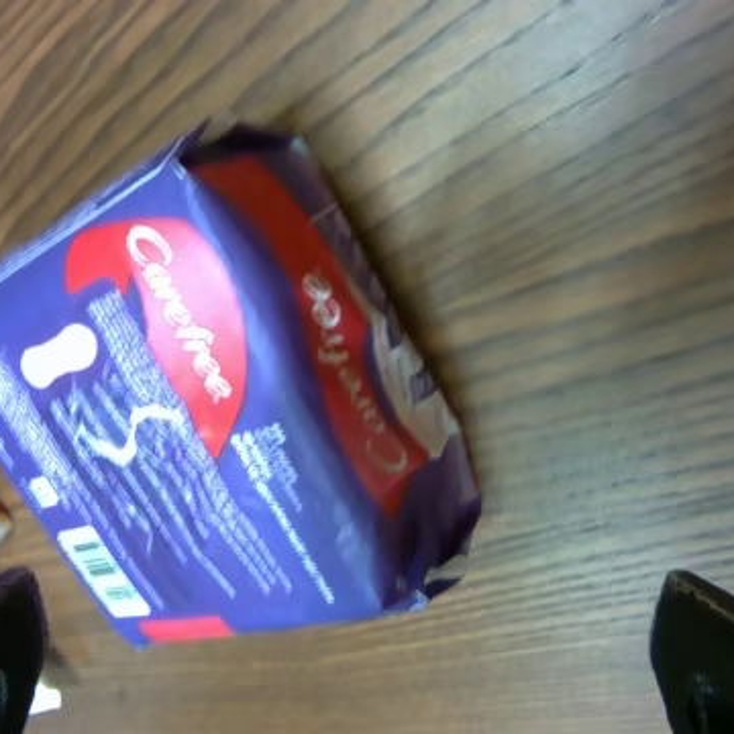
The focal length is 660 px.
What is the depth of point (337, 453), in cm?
13.3
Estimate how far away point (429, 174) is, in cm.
16.7
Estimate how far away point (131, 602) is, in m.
0.17
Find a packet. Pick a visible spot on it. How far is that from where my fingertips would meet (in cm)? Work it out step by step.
Where the fingertips would meet: pixel (343, 607), depth ≈ 9.5 cm
Packet: pixel (176, 353), depth ≈ 13.3 cm
Ahead = object depth - fingertip depth = 13.3 - 9.5 = 3.8 cm
Right of the fingertips ≈ -3.4 cm
Down from the fingertips ≈ -3.7 cm
Total distance = sqrt(ahead^2 + right^2 + down^2) = sqrt(3.8^2 + (-3.4)^2 + (-3.7)^2) = 6.3 cm
